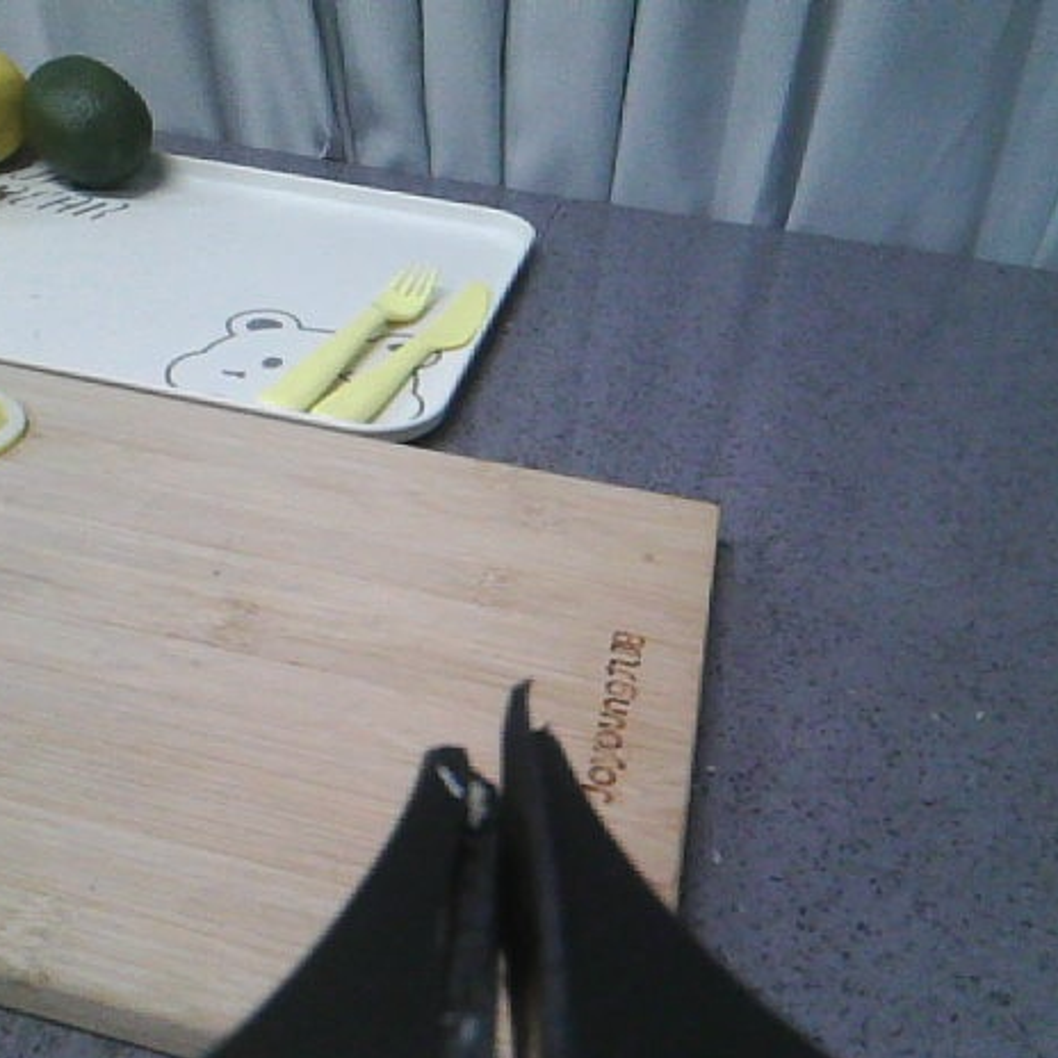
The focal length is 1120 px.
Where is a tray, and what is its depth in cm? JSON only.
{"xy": [185, 283], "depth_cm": 57.4}
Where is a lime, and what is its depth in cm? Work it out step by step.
Position in the image: (87, 124)
Edges: (46, 159), (125, 80)
Size in the image = sqrt((125 - 46)^2 + (159 - 80)^2) = 112 px
True size: about 6.3 cm
Distance = focal length * true size / size in the image = 1120 * 6.3 / 112 = 63.0 cm
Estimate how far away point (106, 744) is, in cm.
30.2
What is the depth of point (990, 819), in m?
0.327
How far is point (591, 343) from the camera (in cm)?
56.4
